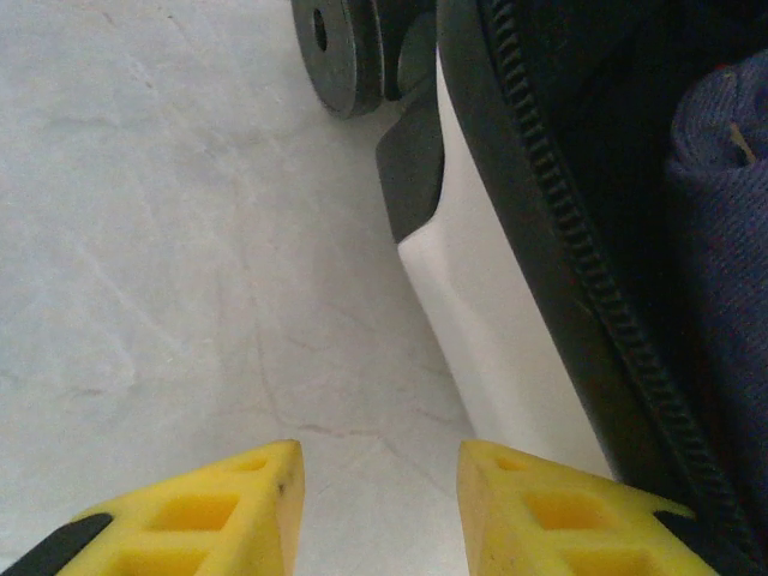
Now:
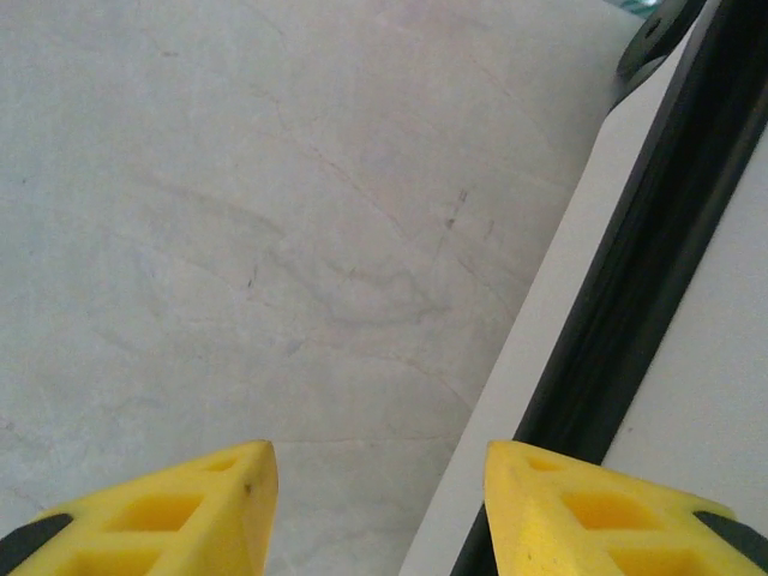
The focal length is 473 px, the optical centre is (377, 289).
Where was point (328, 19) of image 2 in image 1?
out of view
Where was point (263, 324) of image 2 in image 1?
out of view
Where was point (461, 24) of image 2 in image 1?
out of view
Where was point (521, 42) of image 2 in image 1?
out of view
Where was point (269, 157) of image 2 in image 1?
out of view
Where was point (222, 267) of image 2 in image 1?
out of view
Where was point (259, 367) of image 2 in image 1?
out of view
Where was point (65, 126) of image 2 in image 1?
out of view
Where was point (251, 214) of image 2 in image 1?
out of view
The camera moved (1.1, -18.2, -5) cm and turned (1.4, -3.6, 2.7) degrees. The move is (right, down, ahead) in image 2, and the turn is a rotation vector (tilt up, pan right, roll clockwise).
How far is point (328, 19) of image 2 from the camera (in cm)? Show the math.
Same point in image 1: out of view, so can't triangulate
Depth ≈ 27.7 cm
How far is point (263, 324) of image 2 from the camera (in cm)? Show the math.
Same point in image 1: out of view, so can't triangulate
Depth ≈ 24.2 cm
